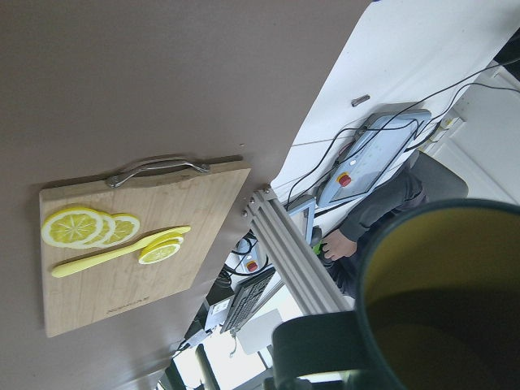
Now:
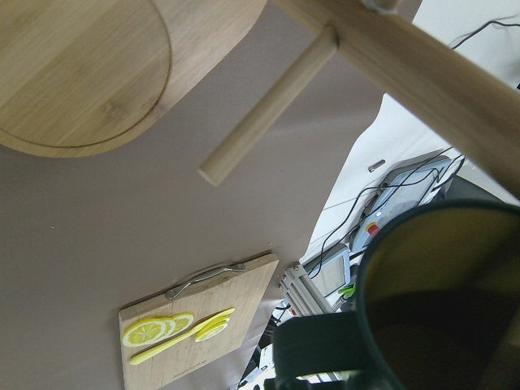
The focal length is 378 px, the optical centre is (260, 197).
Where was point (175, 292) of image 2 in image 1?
[119, 179]
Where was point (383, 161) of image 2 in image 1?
[368, 97]
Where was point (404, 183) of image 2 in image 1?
[385, 127]
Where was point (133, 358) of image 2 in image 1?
[56, 269]
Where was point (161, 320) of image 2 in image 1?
[97, 213]
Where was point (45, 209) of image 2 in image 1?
out of view
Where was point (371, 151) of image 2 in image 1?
[357, 80]
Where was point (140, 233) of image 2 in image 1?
[75, 55]
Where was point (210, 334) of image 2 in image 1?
[158, 256]
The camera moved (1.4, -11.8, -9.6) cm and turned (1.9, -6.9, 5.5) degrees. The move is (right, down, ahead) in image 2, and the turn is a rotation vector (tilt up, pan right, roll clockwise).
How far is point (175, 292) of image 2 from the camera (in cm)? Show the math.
Match in image 1: (119, 179)
Lens distortion: small
Without the rotation = (119, 179) rotated by (-1.9, 6.9, -5.5) degrees = (168, 203)
Parallax in y = 203 − 292 = -89 px
Pixels from centre = 203 − 197 = 6 px
Depth = (focal length × move down − pixels from centre × move ahead) / parallax = (378 × (-11.8) − 6 × (-9.6)) / (-89) = (-4460.4 − (-57.6)) / (-89) = -4402.8 / (-89) = 49.5 cm
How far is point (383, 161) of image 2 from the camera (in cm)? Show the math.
Match in image 1: (368, 97)
Lens distortion: small
Without the rotation = (368, 97) rotated by (-1.9, 6.9, -5.5) degrees = (408, 94)
Parallax in y = 94 − 161 = -67 px
Pixels from centre = 94 − 197 = -103 px
Depth = (focal length × move down − pixels from centre × move ahead) / parallax = (378 × (-11.8) − (-103) × (-9.6)) / (-67) = (-4460.4 − 988.8) / (-67) = -5449.2 / (-67) = 81.3 cm
